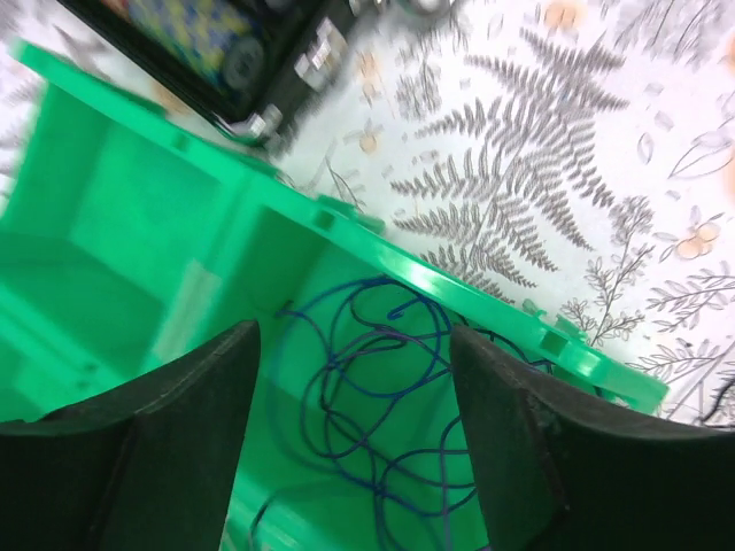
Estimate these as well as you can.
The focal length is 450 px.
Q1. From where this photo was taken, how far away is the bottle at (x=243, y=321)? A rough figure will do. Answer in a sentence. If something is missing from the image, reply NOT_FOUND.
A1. NOT_FOUND

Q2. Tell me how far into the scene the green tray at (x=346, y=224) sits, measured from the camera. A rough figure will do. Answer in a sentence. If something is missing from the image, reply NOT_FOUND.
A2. That's 16 cm.

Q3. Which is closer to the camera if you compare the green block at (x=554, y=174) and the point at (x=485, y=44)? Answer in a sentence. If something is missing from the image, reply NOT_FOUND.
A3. NOT_FOUND

